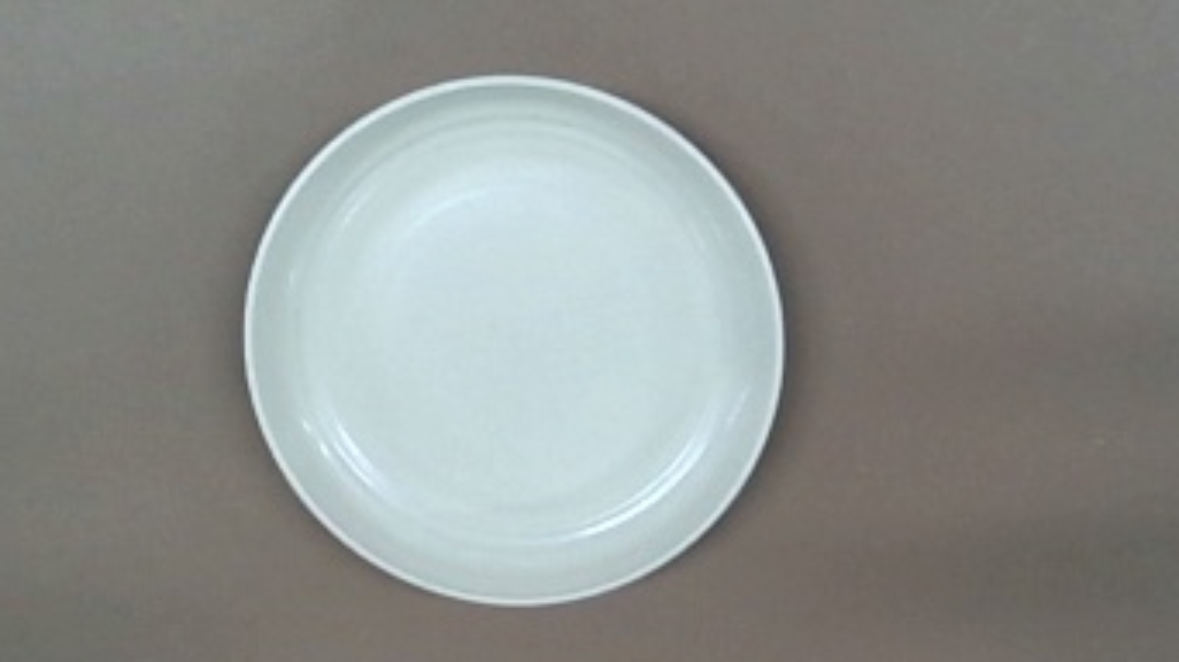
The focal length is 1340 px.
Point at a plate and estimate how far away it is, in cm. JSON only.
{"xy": [518, 312], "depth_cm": 50.7}
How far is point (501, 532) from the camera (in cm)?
52.6
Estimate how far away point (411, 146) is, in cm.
48.4
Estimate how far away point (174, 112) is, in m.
0.493
